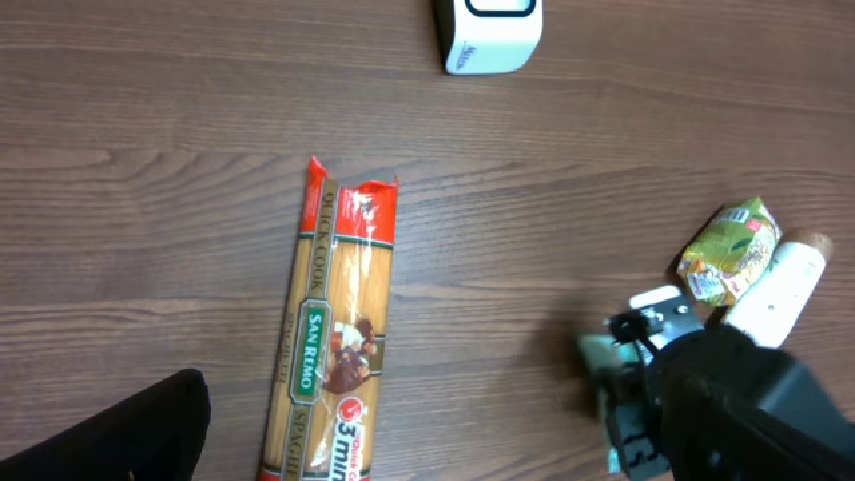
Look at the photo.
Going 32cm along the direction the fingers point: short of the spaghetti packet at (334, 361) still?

no

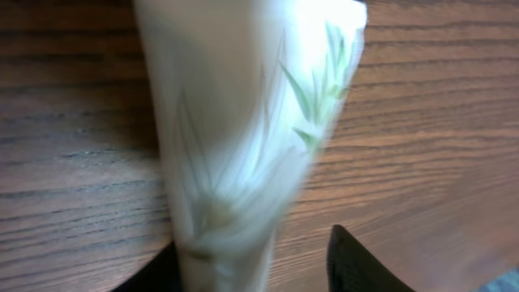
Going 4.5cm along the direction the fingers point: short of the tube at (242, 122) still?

no

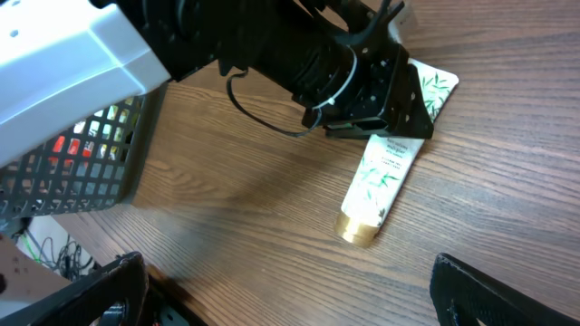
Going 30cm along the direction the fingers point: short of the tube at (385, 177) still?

no

